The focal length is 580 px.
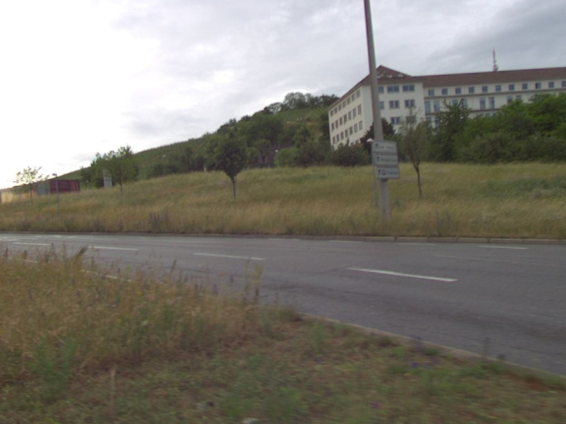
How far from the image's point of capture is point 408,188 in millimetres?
41347

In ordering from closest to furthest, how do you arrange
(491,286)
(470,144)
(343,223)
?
(491,286), (343,223), (470,144)

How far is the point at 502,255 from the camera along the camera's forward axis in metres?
14.2

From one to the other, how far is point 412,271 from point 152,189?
4664cm

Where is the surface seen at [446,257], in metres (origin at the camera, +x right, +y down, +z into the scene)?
(3.68, 1.00, 13.81)

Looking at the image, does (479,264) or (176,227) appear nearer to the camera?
(479,264)

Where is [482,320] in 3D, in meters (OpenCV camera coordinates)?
(2.32, 1.24, 7.21)

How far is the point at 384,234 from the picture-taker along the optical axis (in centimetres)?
2218

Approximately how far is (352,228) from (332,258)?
9.60 m

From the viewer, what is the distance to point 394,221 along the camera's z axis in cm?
2337

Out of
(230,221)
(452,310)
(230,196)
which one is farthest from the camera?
(230,196)

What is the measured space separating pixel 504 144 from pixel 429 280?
49171mm

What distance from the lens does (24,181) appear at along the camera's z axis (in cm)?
5496

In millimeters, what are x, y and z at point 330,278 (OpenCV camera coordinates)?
(847, 1191, 10985)

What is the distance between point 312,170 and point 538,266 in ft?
144

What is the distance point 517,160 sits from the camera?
5414 cm

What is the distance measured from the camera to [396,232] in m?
22.0

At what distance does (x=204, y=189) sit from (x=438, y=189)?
2243cm

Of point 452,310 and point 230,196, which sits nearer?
point 452,310

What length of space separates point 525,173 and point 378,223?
2468cm

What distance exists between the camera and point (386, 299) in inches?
339

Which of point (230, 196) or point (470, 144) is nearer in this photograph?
point (230, 196)

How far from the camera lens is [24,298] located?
27.3ft
